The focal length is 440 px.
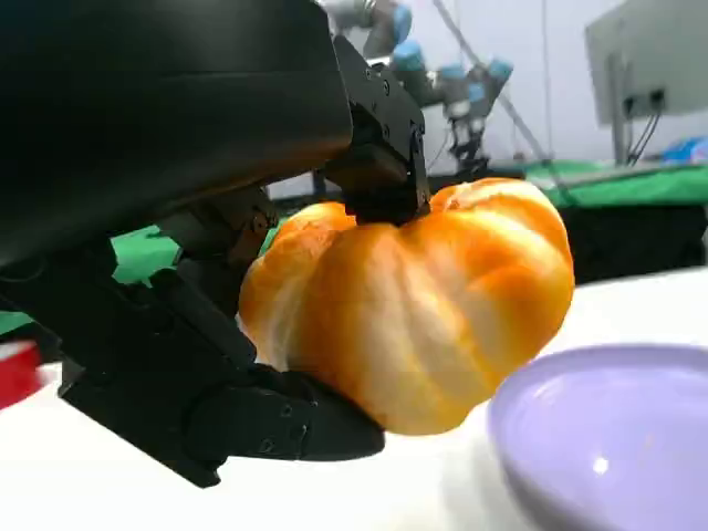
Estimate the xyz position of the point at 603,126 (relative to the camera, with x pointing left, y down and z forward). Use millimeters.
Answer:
(-893, -518, 1583)

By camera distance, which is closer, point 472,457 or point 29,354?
point 472,457

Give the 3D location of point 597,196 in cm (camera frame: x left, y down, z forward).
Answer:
(-45.0, -13.5, 81.8)

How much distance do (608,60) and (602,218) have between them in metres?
0.941

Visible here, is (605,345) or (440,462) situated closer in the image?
(440,462)

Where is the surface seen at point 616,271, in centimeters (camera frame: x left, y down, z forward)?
(-49.9, 0.9, 84.1)

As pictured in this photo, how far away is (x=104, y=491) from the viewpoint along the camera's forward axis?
27.5 cm

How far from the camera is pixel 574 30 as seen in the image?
154.0 cm

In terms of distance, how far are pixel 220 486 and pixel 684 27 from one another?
154.1 cm

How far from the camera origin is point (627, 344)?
31.6 centimetres

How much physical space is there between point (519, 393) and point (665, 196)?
726 millimetres

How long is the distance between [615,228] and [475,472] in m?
0.739

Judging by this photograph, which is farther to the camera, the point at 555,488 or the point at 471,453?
the point at 471,453

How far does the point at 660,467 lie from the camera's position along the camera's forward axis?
22.8 centimetres

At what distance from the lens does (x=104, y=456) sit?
1.038 feet

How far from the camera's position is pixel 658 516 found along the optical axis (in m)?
0.199

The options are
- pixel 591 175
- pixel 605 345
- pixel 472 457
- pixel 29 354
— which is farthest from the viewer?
pixel 591 175

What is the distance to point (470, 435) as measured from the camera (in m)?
0.284

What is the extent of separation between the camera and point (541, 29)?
1550 mm

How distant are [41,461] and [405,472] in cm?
27.2

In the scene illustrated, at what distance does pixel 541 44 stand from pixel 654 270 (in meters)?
1.091

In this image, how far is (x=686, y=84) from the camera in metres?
1.218

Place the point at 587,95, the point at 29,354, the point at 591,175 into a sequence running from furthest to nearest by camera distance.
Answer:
the point at 587,95
the point at 591,175
the point at 29,354
